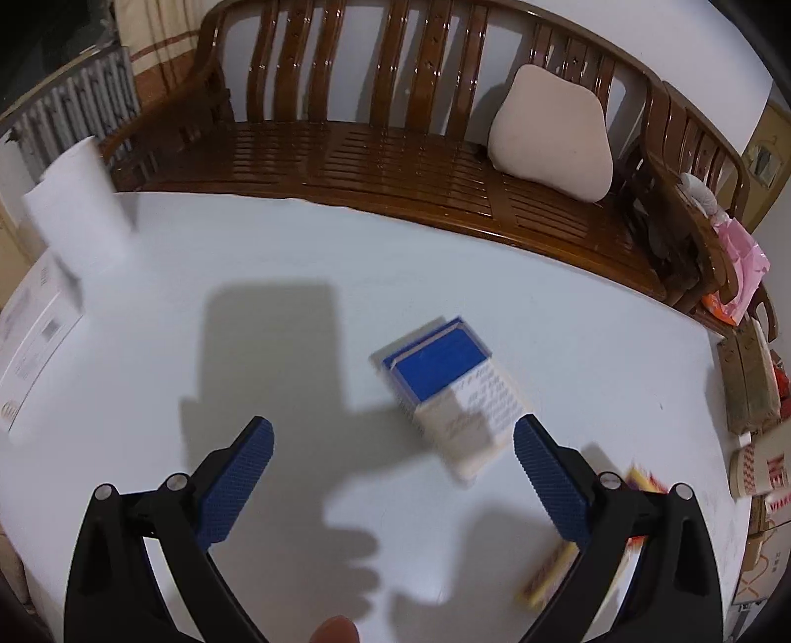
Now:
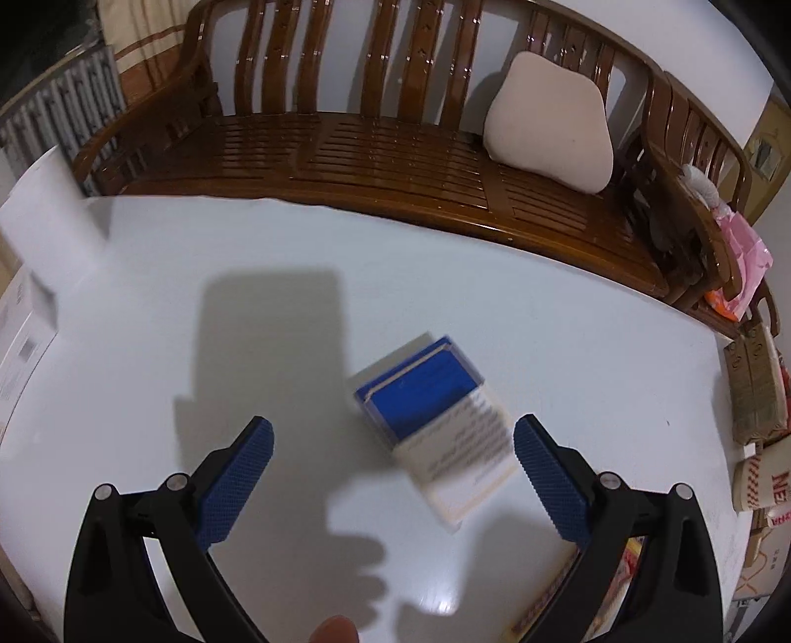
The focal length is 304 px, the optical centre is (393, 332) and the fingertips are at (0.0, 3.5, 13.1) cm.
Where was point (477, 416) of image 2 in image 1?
[487, 383]
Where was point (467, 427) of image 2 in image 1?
[478, 392]
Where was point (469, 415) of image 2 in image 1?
[480, 382]
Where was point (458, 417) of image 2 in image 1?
[471, 383]
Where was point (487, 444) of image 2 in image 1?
[497, 407]
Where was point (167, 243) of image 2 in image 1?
[195, 236]
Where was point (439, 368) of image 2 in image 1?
[453, 342]
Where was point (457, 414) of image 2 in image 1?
[470, 380]
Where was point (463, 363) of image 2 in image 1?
[474, 340]
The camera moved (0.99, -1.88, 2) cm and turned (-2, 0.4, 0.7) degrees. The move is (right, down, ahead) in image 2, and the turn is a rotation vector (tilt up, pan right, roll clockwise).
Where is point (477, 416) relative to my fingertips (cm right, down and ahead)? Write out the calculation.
Same point in image 1: (487, 383)
Lens distortion: small
Corrected for the turn = (487, 383) rotated by (2, -0.4, -0.7) degrees = (485, 371)
Shift in y = 371 - 416 = -45 px
Pixels from centre = 371 - 332 = 39 px
Depth = (focal length * move down - pixels from centre * move ahead) / shift = (304 * (-1.88) - 39 * 2) / (-45) = (-571.52 - 78) / (-45) = -649.52 / (-45) = 14.4 cm
Right of the camera ≈ 4.2 cm
Down from the camera ≈ 4.2 cm
Offset = (right, down, depth) - fingertips = (4.2, 4.2, 14.4) - (0.0, 3.5, 13.1) = (4.2, 0.7, 1.3) cm
Between the fingers? maybe
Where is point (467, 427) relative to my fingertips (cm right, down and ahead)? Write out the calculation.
Same point in image 1: (478, 392)
Lens distortion: small
Corrected for the turn = (478, 392) rotated by (2, -0.4, -0.7) degrees = (476, 380)
Shift in y = 380 - 427 = -47 px
Pixels from centre = 380 - 332 = 48 px
Depth = (focal length * move down - pixels from centre * move ahead) / shift = (304 * (-1.88) - 48 * 2) / (-47) = (-571.52 - 96) / (-47) = -667.52 / (-47) = 14.2 cm
Right of the camera ≈ 3.7 cm
Down from the camera ≈ 4.7 cm
Offset = (right, down, depth) - fingertips = (3.7, 4.7, 14.2) - (0.0, 3.5, 13.1) = (3.7, 1.2, 1.1) cm
Between the fingers? maybe
